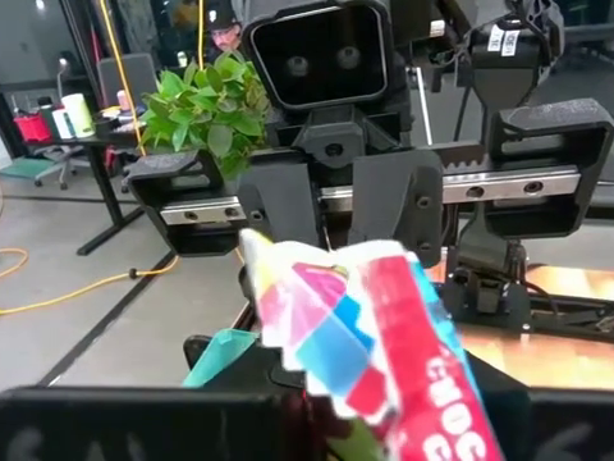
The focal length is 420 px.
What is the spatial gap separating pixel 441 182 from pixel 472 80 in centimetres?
38.7

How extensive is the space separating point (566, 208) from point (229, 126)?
345mm

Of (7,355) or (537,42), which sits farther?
(7,355)

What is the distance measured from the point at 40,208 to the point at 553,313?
4.038 m

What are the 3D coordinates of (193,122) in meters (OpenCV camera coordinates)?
(-0.121, -0.115, 0.437)

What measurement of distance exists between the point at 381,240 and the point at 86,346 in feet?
7.264

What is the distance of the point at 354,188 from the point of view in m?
0.151

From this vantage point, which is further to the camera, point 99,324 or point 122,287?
point 122,287

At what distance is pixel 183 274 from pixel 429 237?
243.5cm

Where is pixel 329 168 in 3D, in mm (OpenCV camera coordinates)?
(9, -25, 169)

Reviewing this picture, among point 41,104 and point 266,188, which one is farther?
point 41,104

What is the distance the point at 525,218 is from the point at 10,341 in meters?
2.546

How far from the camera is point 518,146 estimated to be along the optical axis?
16.0 centimetres

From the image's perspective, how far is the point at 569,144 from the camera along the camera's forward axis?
15.2cm

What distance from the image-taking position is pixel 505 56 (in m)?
0.446

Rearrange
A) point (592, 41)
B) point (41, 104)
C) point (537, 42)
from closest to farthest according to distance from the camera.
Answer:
point (537, 42) < point (41, 104) < point (592, 41)

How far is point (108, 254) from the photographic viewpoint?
2.756 metres

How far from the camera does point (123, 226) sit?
10.179 ft

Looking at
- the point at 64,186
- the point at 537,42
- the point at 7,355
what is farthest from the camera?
the point at 64,186

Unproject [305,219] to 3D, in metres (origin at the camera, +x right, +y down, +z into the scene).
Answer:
(-0.001, -0.004, 0.153)

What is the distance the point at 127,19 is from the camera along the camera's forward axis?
3597mm

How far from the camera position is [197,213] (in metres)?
0.189

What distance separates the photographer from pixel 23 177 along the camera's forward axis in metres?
4.306
